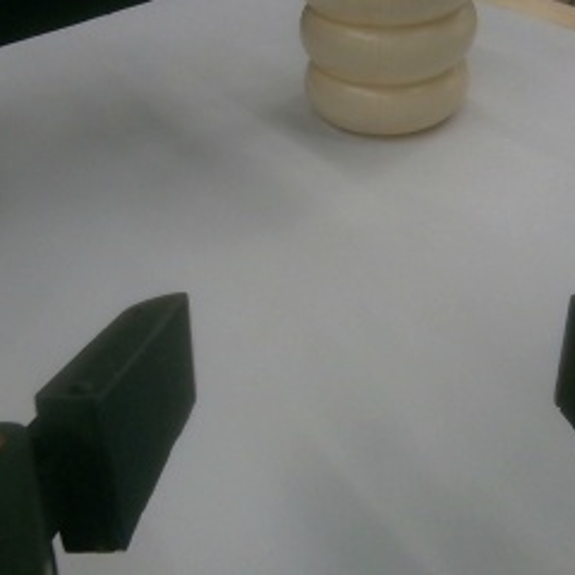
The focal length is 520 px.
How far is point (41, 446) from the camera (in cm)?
6.7
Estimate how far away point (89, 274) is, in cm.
25.1
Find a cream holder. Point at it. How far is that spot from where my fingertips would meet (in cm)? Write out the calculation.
Where the fingertips would meet: at (368, 328), depth ≈ 11.2 cm
Cream holder: at (386, 46), depth ≈ 26.8 cm
Forward = object depth - fingertip depth = 26.8 - 11.2 = 15.6 cm
Right of the fingertips ≈ 2.2 cm
Down from the fingertips ≈ -13.4 cm
Distance = sqrt(forward^2 + right^2 + down^2) = sqrt(15.6^2 + 2.2^2 + (-13.4)^2) = 20.7 cm
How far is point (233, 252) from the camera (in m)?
0.256
